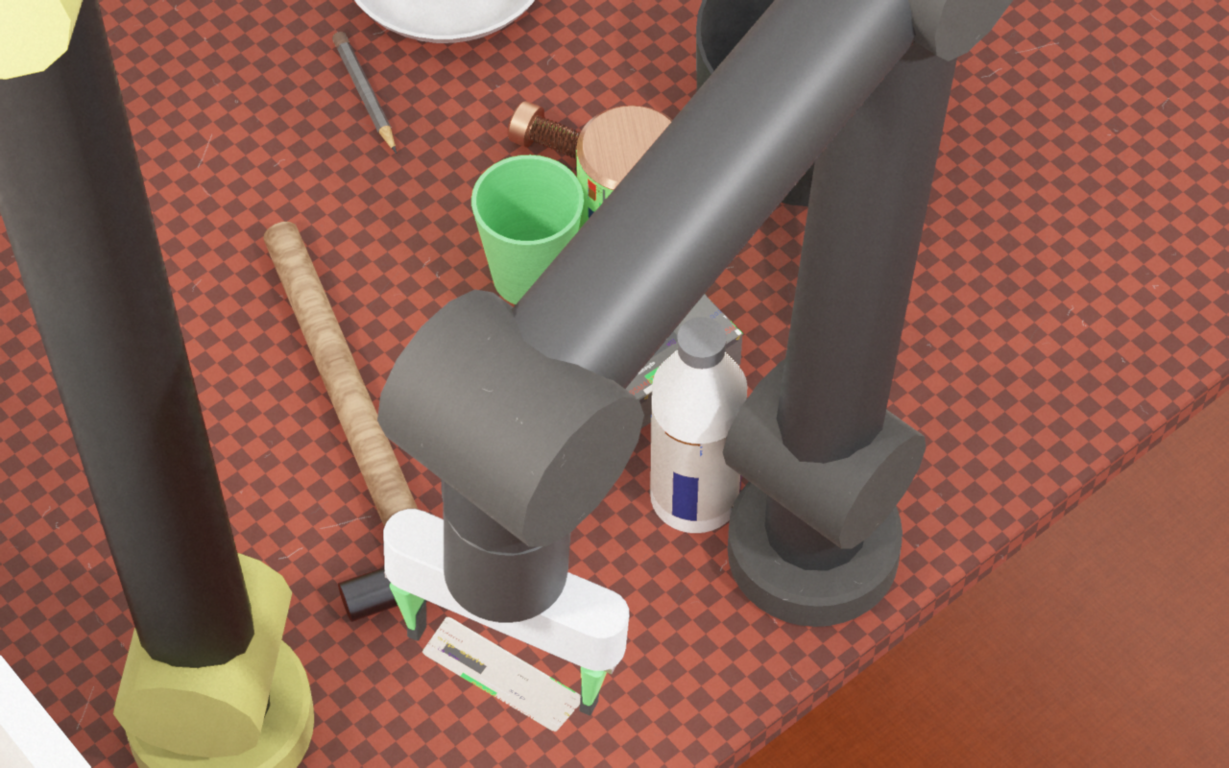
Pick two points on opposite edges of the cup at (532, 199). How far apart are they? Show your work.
True span: about 8.1 cm
Edge pixels: (486, 254), (562, 165)
Span in pixels = sqrt((562 - 486)^2 + (254 - 165)^2) = 117 px
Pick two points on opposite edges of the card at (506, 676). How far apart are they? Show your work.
True span: about 8.5 cm
Edge pixels: (435, 634), (569, 714)
Span in pixels = sqrt((569 - 435)^2 + (714 - 634)^2) = 156 px
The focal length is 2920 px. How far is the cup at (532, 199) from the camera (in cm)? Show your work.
Depth = focal length * true span / span in pixels = 2920 * 8.1 / 117 = 202.2 cm
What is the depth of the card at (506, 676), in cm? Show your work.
Depth = focal length * true span / span in pixels = 2920 * 8.5 / 156 = 159.1 cm
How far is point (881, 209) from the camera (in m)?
1.569
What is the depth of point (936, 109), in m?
1.517
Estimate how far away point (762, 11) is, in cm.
212.8
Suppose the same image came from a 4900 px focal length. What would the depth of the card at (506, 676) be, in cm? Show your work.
Depth = focal length * true span / span in pixels = 4900 * 8.5 / 156 = 267.0 cm
